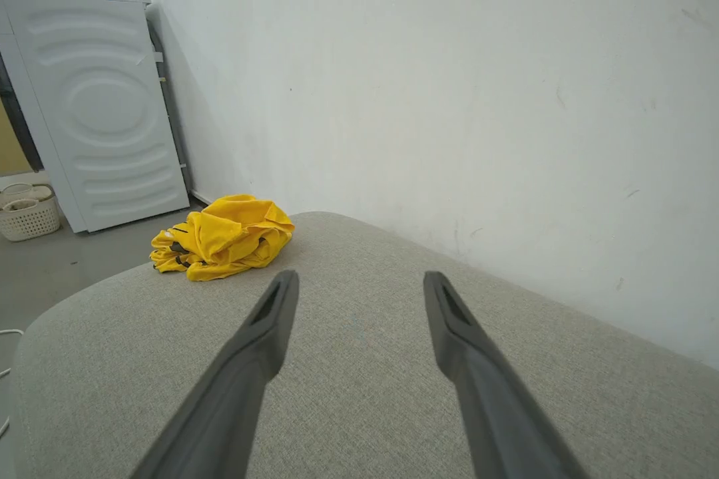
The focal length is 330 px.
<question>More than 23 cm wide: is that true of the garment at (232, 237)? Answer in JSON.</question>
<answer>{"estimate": false}</answer>
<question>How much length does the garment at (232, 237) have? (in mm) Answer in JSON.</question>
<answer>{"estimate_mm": 204}</answer>
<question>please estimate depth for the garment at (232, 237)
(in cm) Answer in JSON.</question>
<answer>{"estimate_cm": 39.2}</answer>
